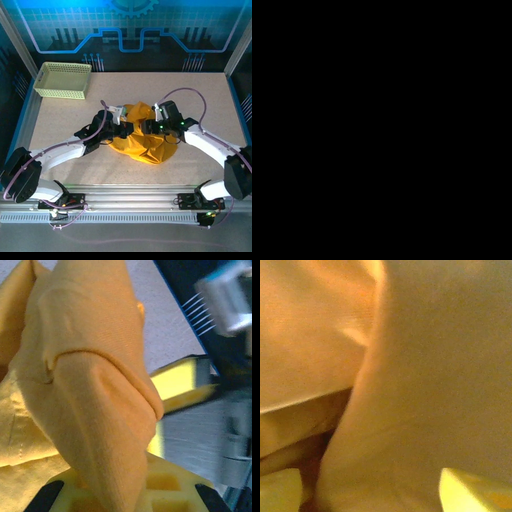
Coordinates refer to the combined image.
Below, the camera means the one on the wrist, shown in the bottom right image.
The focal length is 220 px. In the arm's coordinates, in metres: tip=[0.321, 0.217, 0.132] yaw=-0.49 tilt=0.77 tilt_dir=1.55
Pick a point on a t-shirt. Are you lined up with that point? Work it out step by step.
T-shirt: at (411, 429)
Going straight down, the gripper lands at: (398, 469)
Gap right in the image ≈ 0.008 m
Gap up in the image ≈ 0.023 m
Image right, in the arm's axes = (cos(yaw), sin(yaw)) = (cos(-0.49), sin(-0.49)) = (0.882, -0.471)
Image up, in the arm's axes = (-sin(yaw), cos(yaw)) = (0.471, 0.882)
Move = gap right · image right + gap up · image up = 0.008 · (0.882, -0.471) + 0.023 · (0.471, 0.882) = (0.018, 0.017) m
Goal = tip + move = (0.321, 0.217) + (0.018, 0.017) = (0.339, 0.234) m
Distance to move = √(0.018² + 0.017²) = 0.025 m
Lined up (within 0.02 m)? 0.025 ≥ 0.02, so no
